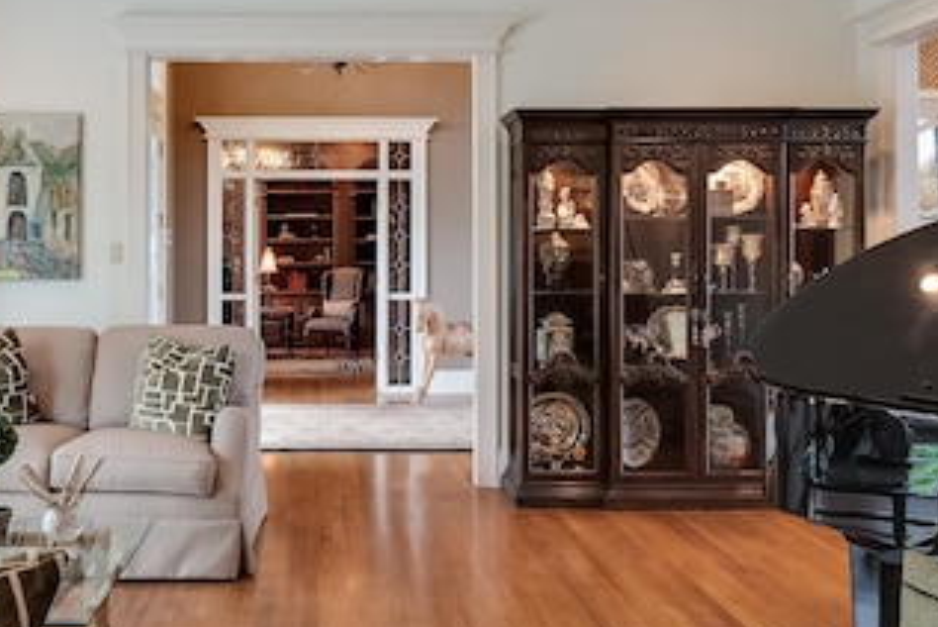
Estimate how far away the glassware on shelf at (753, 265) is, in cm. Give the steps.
Opposite edges: (752, 232), (752, 291)
Physical span ≈ 30.8 cm
Apparent span = 291 − 232 = 59 px
Focal length ≈ 900 px
Depth = focal length × physical span ÷ apparent span = 900 × 30.8 ÷ 59 = 469.8 cm
